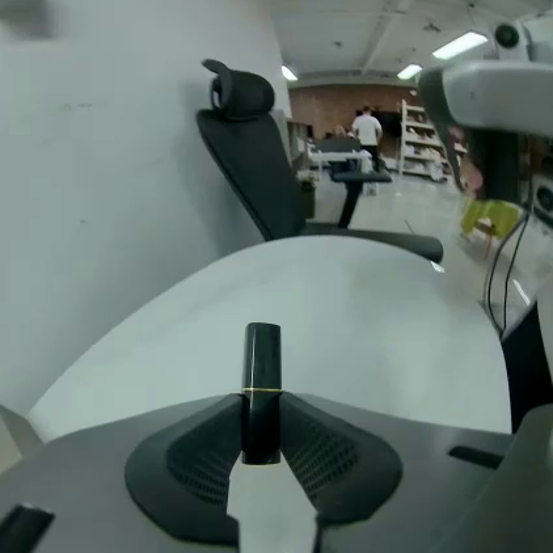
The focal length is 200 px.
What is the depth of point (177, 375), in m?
0.175
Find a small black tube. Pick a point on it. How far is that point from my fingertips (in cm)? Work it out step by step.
Where the fingertips would meet: at (274, 391), depth ≈ 11.0 cm
Small black tube: at (262, 355), depth ≈ 11.0 cm
Forward = object depth − fingertip depth = 11.0 − 11.0 = 0.0 cm
Right of the fingertips ≈ -0.7 cm
Down from the fingertips ≈ -2.2 cm
Distance = √(forward² + right² + down²) = √(0.0² + (-0.7)² + (-2.2)²) = 2.3 cm
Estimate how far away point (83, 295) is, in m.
0.257
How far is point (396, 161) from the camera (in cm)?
320.8
